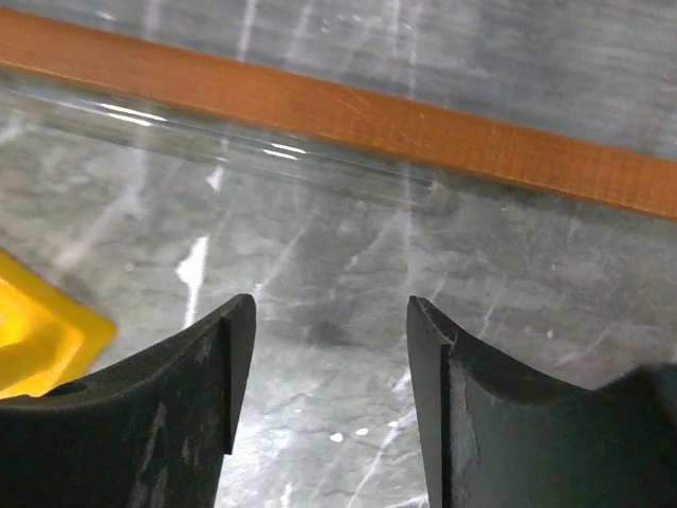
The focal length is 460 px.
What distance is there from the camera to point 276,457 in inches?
7.49

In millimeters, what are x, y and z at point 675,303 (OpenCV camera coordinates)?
(139, 20, 185)

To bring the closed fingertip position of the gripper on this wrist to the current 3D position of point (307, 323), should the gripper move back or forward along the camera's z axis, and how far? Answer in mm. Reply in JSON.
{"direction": "forward", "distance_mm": 40}

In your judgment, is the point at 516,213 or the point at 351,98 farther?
the point at 516,213

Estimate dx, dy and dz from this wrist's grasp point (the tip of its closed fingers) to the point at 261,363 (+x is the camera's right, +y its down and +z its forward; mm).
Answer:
(-29, 27, 40)

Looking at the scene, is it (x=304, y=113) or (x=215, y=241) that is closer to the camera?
(x=304, y=113)

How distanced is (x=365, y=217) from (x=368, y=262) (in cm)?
1.9

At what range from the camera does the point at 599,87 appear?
183mm

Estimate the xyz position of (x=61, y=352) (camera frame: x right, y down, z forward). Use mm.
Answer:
(-106, 38, 177)

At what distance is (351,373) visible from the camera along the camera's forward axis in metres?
0.19

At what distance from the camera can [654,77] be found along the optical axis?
182mm

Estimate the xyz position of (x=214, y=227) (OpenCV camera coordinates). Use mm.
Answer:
(-51, -11, 189)

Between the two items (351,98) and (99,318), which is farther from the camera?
(99,318)

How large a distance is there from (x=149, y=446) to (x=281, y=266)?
11.5cm

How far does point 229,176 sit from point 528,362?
145 millimetres

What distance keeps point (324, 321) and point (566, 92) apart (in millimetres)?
136

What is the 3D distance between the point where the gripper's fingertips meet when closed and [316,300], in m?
0.04

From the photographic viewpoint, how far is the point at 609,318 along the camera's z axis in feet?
0.61

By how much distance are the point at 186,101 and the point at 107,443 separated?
132mm

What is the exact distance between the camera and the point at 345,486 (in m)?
0.19

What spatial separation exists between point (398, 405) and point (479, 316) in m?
0.05

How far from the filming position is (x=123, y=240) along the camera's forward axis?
0.19 metres

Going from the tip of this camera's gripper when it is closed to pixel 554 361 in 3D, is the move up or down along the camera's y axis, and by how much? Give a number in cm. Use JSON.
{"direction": "down", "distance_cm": 2.6}

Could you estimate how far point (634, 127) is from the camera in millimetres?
183

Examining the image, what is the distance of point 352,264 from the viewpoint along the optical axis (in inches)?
7.41
